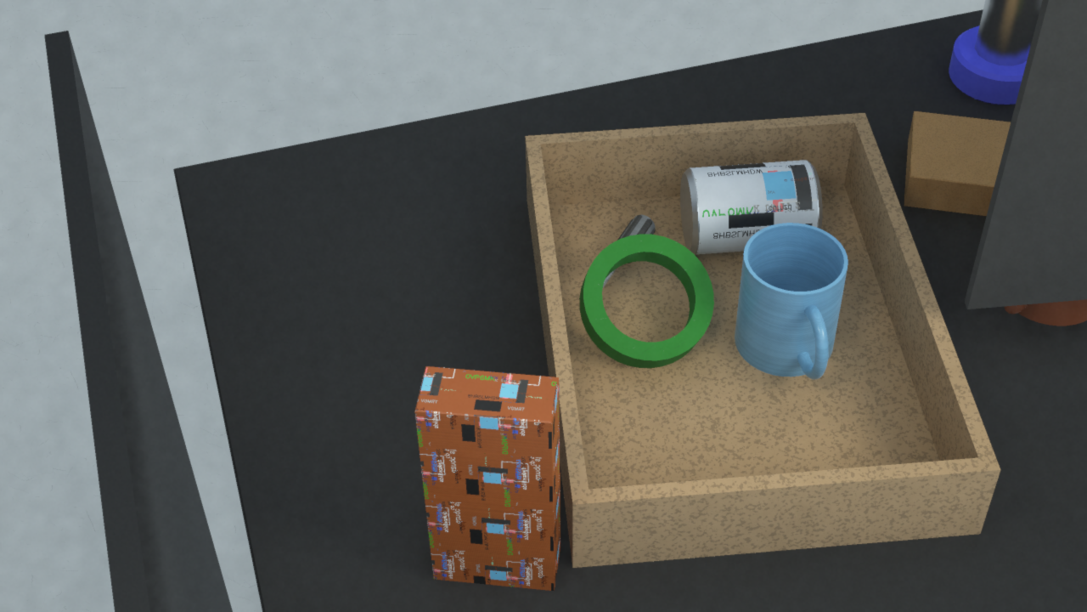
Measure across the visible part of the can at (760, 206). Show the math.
Physical size ≈ 11.7 cm
Endpoints: (681, 212), (821, 202)
Apparent size = √((821 − 681)² + (212 − 202)²) = 140 px
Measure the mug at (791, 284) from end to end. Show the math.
Physical size ≈ 12.2 cm
Endpoints: (779, 375), (800, 223)
Apparent size = √((800 − 779)² + (375 − 223)²) = 153 px
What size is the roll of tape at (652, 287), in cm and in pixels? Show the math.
Physical size ≈ 11.1 cm
Endpoints: (616, 361), (676, 241)
Apparent size = √((676 − 616)² + (361 − 241)²) = 134 px
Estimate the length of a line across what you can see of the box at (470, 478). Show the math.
Physical size ≈ 9.2 cm
Endpoints: (422, 478), (559, 478)
Apparent size = 559 − 422 = 137 px
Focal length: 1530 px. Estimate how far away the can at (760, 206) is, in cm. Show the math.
Distance = focal length × physical size ÷ apparent size = 1530 × 11.7 ÷ 140 = 127.9 cm
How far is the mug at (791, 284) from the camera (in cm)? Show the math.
Distance = focal length × physical size ÷ apparent size = 1530 × 12.2 ÷ 153 = 122.0 cm
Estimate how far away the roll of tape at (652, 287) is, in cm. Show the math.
Distance = focal length × physical size ÷ apparent size = 1530 × 11.1 ÷ 134 = 126.7 cm
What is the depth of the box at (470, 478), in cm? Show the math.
Distance = focal length × physical size ÷ apparent size = 1530 × 9.2 ÷ 137 = 102.7 cm
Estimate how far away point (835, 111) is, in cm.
147.1
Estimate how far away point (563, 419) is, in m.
1.11
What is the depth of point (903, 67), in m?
1.52
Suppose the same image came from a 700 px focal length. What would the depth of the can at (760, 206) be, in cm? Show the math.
Distance = focal length × physical size ÷ apparent size = 700 × 11.7 ÷ 140 = 58.5 cm
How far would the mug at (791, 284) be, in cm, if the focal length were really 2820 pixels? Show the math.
Distance = focal length × physical size ÷ apparent size = 2820 × 12.2 ÷ 153 = 224.9 cm
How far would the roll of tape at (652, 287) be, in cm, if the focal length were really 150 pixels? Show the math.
Distance = focal length × physical size ÷ apparent size = 150 × 11.1 ÷ 134 = 12.4 cm
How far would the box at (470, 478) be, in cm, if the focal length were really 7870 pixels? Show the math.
Distance = focal length × physical size ÷ apparent size = 7870 × 9.2 ÷ 137 = 528.5 cm
